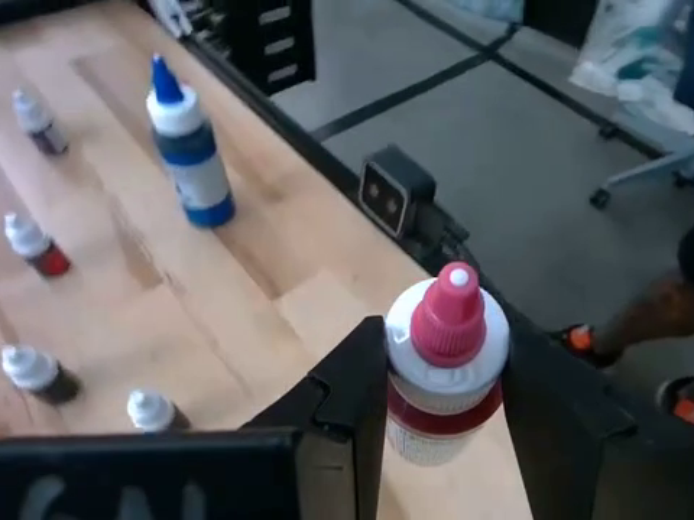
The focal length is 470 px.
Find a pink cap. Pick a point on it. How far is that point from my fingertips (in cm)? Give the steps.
Where the fingertips would meet: pixel (457, 345), depth: about 11.0 cm
Pink cap: pixel (447, 318), depth: about 8.6 cm
Forward = object depth - fingertip depth = 8.6 - 11.0 = -2.4 cm
Right of the fingertips: about -0.4 cm
Down from the fingertips: about -0.9 cm
Total distance = sqrt(forward^2 + right^2 + down^2) = sqrt((-2.4)^2 + (-0.4)^2 + (-0.9)^2) = 2.6 cm
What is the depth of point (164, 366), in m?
0.28
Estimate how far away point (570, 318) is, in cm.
127.4
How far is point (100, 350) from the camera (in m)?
0.28
